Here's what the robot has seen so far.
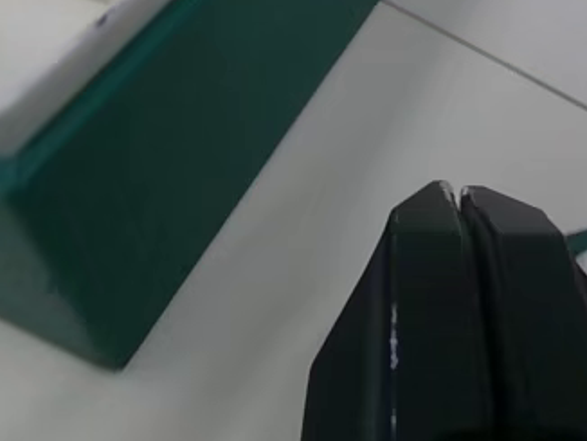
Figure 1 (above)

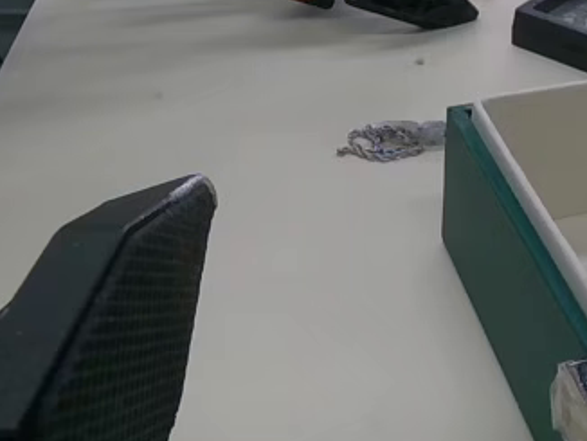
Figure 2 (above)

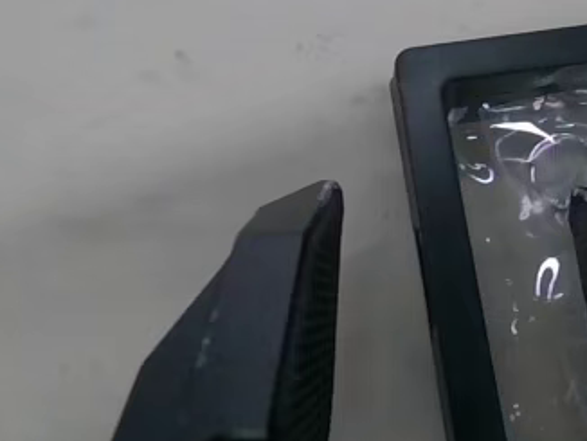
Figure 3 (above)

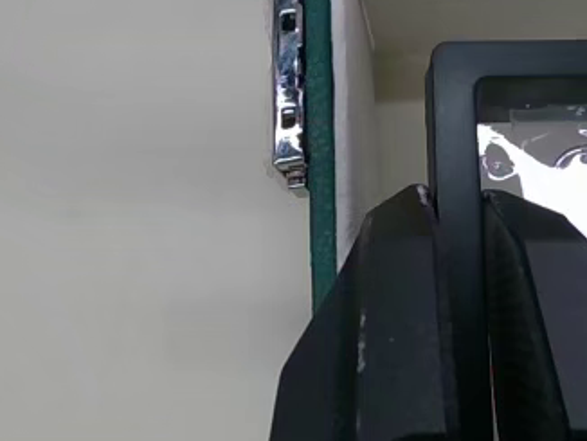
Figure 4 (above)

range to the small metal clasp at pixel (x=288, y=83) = 11.3 cm
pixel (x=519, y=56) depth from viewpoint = 9.9 cm
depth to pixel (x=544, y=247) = 7.6 cm
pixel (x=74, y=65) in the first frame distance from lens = 10.0 cm
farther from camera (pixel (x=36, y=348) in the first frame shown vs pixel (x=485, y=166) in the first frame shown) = pixel (x=485, y=166) in the first frame shown
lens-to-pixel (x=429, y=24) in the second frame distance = 36.2 cm
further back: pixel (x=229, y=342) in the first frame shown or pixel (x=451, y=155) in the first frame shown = pixel (x=451, y=155) in the first frame shown
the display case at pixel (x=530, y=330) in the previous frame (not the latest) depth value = 9.9 cm
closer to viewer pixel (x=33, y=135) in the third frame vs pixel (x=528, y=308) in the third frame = pixel (x=528, y=308) in the third frame
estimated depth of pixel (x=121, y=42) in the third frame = 12.8 cm
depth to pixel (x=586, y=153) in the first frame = 16.5 cm
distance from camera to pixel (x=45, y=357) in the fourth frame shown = 17.5 cm
